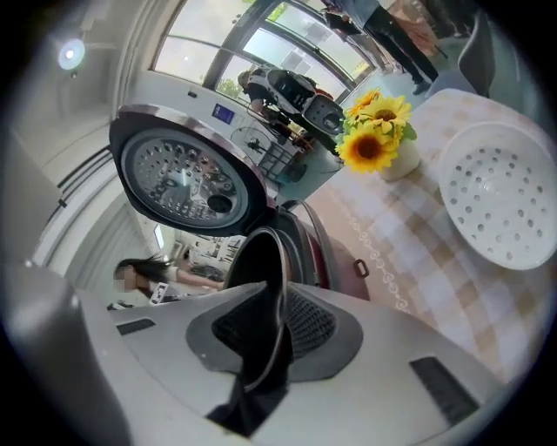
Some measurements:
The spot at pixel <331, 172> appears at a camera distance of 1.646 m.
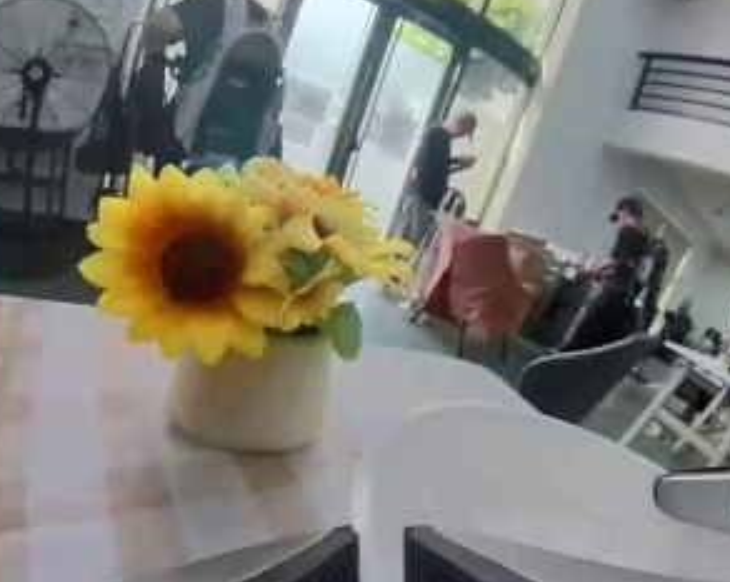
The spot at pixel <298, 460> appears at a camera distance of 0.214 m.
